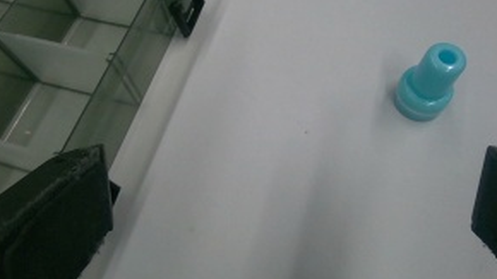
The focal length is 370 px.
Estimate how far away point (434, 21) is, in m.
0.22
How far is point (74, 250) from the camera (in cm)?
7.1
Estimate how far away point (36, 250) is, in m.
0.06
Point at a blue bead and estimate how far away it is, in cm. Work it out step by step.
Location: (424, 93)
Edge pixels: (402, 112), (461, 53)
Size in the image = √((461 − 402)² + (112 − 53)²) = 83 px
Real size ≈ 3.9 cm
Depth = focal length × real size / size in the image = 370 × 3.9 / 83 = 17.4 cm
